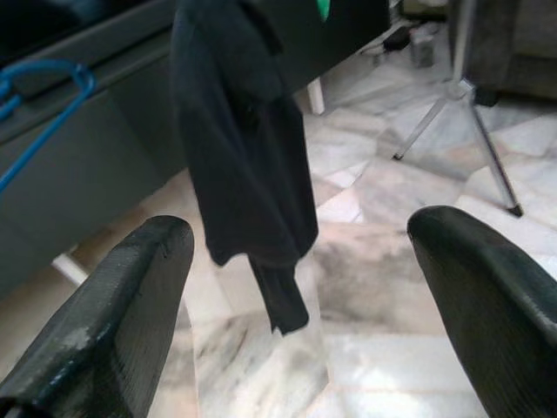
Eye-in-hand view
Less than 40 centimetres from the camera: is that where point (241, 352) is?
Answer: no
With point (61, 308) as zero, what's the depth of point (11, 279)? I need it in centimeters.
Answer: Looks like 77.8 centimetres.
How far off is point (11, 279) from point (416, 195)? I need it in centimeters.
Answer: I'd say 108.1 centimetres.
